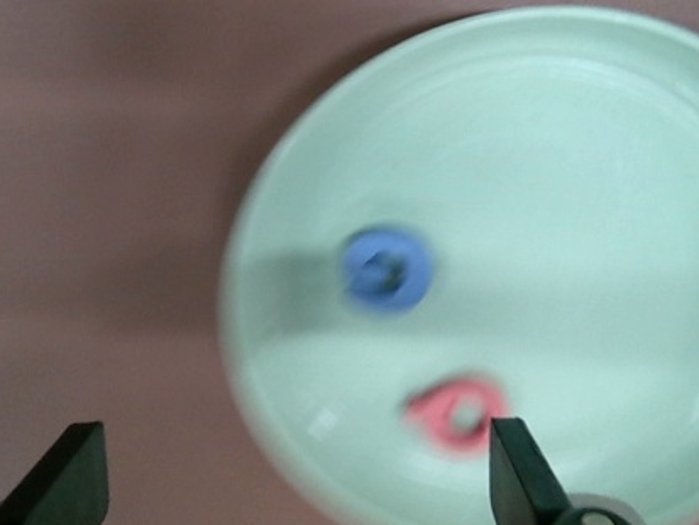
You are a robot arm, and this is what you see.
From the hand camera's perspective, the mint green plate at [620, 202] is offset from the gripper centerline by 2 in up.
